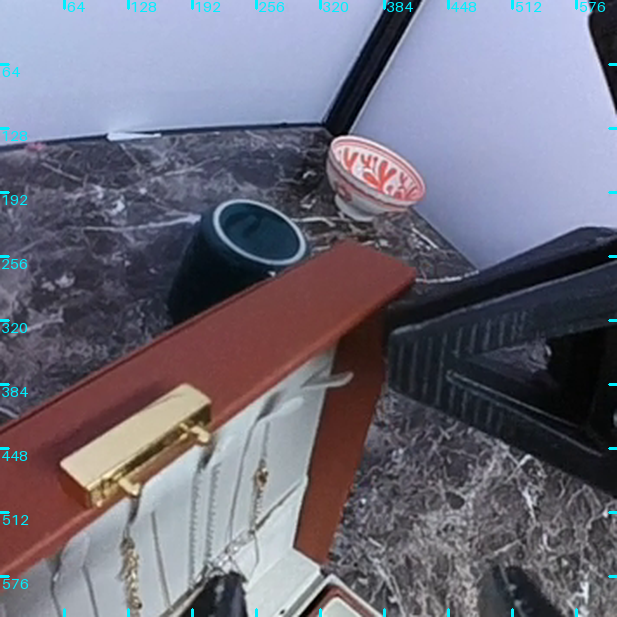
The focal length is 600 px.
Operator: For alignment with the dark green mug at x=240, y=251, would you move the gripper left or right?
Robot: left
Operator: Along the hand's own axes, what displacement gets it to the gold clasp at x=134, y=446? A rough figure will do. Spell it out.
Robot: left four centimetres, up two centimetres, forward two centimetres
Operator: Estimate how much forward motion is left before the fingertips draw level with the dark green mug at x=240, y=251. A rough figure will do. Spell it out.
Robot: twenty-nine centimetres
